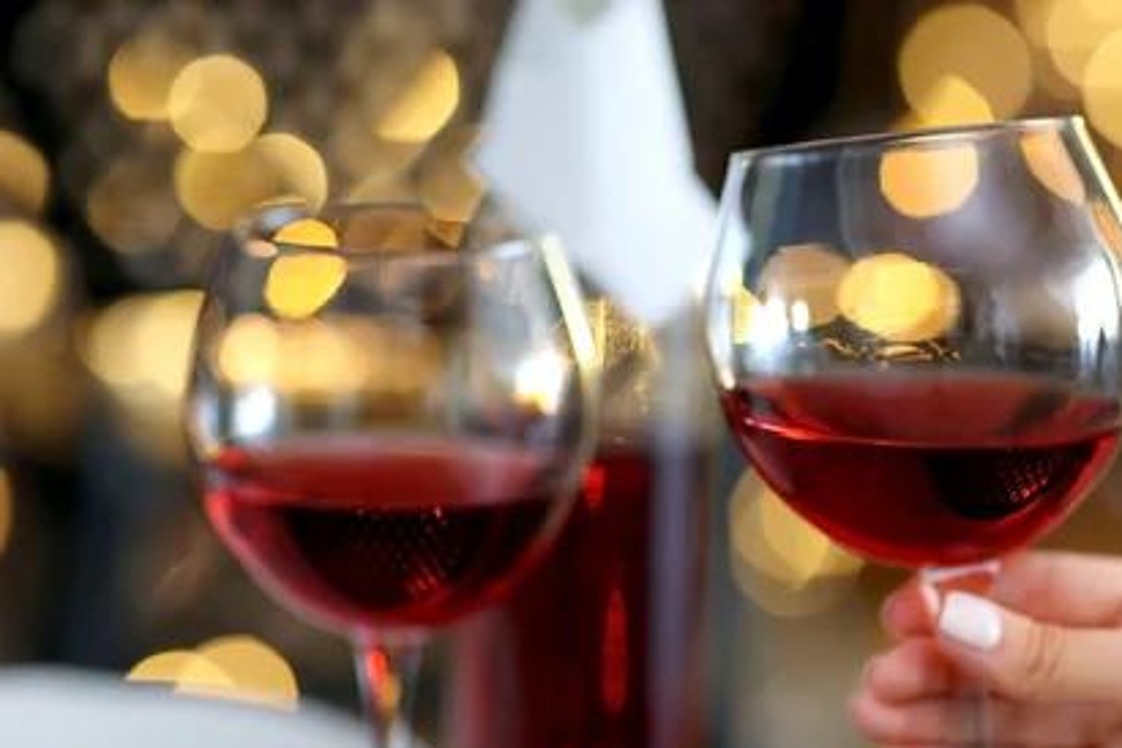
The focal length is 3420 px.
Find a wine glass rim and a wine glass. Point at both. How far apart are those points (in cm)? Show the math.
Wine glass rim: at (907, 137), depth ≈ 74.3 cm
Wine glass: at (943, 438), depth ≈ 75.2 cm
Offset in the image plane ≈ 6.6 cm
Depth offset = 75.2 - 74.3 = 0.9 cm
Total distance = √(offset in the image plane² + depth offset²) = √(6.6² + 0.9²) = 6.7 cm
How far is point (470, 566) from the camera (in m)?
0.782
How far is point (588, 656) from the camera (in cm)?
88.9
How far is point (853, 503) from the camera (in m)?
0.765
